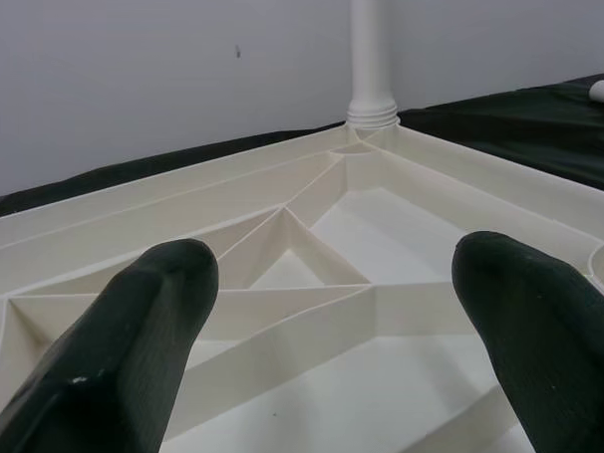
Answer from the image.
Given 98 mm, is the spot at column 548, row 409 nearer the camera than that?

yes

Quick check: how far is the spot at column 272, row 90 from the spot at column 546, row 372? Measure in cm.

about 45.6 cm

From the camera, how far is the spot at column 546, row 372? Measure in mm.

about 68 mm

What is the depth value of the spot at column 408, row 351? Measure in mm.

about 192 mm

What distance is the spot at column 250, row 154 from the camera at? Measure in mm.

about 358 mm

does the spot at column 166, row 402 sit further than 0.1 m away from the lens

no

